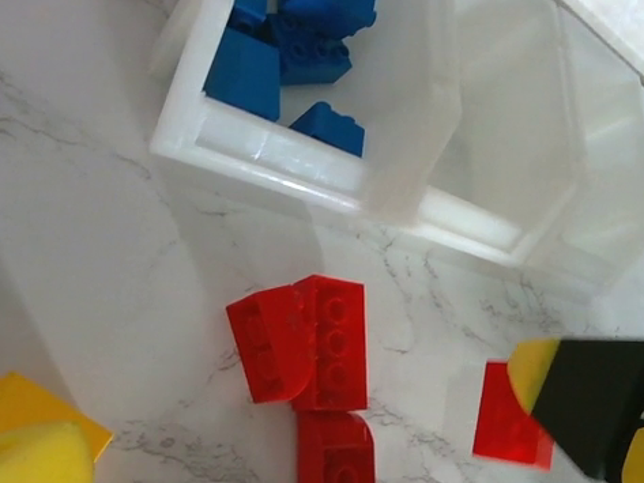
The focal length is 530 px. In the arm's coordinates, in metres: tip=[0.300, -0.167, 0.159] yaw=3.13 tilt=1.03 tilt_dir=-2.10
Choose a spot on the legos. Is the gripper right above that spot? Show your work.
Legos: at (327, 343)
Spot straight below the gripper: (115, 453)
Offset right in the image ≈ 0.083 m
Offset up in the image ≈ 0.052 m
Image right, in the arm's axes = (cos(yaw), sin(yaw)) = (cos(3.13), sin(3.13)) = (-1.000, 0.012)
Image up, in the arm's axes = (-sin(yaw), cos(yaw)) = (-0.012, -1.000)
Move = offset right × image right + offset up × image up = 0.083 × (-1.000, 0.012) + 0.052 × (-0.012, -1.000) = (-0.084, -0.051) m
Goal = tip + move = (0.300, -0.167) + (-0.084, -0.051) = (0.216, -0.218) m
Distance to move = √((-0.084)² + (-0.051)²) = 0.098 m
Lined up (within 0.02 m)? 0.098 ≥ 0.02, so no
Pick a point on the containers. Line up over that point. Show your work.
Containers: at (490, 166)
Spot straight below the gripper: (115, 453)
Offset right in the image ≈ 0.221 m
Offset up in the image ≈ 0.200 m
Image right, in the arm's axes = (cos(yaw), sin(yaw)) = (cos(3.13), sin(3.13)) = (-1.000, 0.012)
Image up, in the arm's axes = (-sin(yaw), cos(yaw)) = (-0.012, -1.000)
Move = offset right × image right + offset up × image up = 0.221 × (-1.000, 0.012) + 0.200 × (-0.012, -1.000) = (-0.223, -0.197) m
Goal = tip + move = (0.300, -0.167) + (-0.223, -0.197) = (0.077, -0.364) m
Distance to move = √((-0.223)² + (-0.197)²) = 0.298 m
Lined up before the move (within 0.02 m)? 0.298 ≥ 0.02, so no
